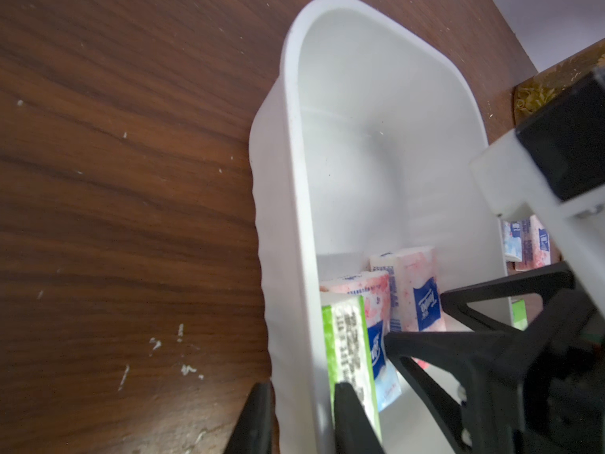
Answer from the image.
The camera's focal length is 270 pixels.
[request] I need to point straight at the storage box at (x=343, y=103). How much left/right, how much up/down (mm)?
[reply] Right: 24 mm / up: 81 mm.
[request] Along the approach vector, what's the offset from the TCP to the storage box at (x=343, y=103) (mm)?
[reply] 136 mm.
